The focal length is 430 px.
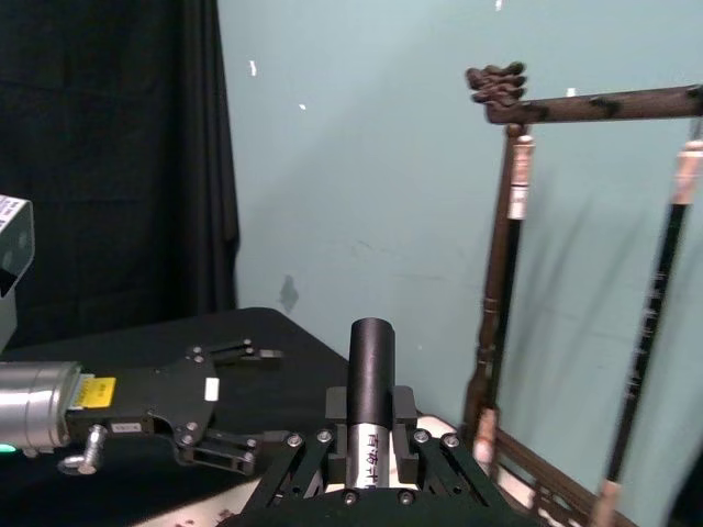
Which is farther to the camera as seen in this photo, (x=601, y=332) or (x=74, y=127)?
(x=74, y=127)

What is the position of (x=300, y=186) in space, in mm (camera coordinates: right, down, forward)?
(-82, -133, 740)

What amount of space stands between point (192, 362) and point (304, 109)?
19.40 inches

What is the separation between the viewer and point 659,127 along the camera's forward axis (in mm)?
311

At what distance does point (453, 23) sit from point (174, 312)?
82.1 cm

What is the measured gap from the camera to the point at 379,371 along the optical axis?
163 millimetres

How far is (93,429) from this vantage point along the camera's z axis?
0.29 m

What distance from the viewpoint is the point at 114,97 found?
812mm

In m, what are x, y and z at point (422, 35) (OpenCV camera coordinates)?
(0.083, -0.257, 0.483)

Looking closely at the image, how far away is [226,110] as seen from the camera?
0.94 m

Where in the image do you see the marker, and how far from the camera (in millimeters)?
(370, 380), 161 millimeters

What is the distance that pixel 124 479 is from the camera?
0.41m

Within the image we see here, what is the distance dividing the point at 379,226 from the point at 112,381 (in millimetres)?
368

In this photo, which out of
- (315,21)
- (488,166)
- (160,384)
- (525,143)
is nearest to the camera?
(525,143)

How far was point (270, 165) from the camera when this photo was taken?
825mm

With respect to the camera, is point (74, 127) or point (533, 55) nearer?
point (533, 55)

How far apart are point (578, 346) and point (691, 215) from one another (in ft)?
0.45

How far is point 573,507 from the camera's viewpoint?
0.27 m
